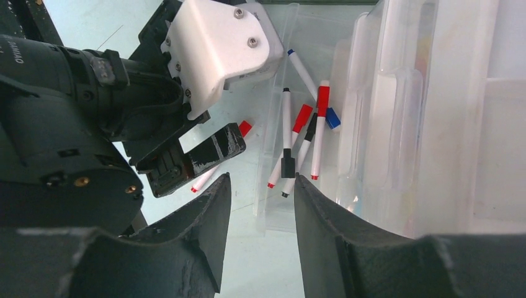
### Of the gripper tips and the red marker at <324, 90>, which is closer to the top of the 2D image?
The red marker at <324, 90> is closer to the top edge than the gripper tips.

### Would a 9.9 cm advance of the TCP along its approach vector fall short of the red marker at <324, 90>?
Yes

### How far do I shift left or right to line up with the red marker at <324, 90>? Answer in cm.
I'd say 6.7 cm to the right.

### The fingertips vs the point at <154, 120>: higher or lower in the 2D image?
In the 2D image, the fingertips appear lower than the point at <154, 120>.

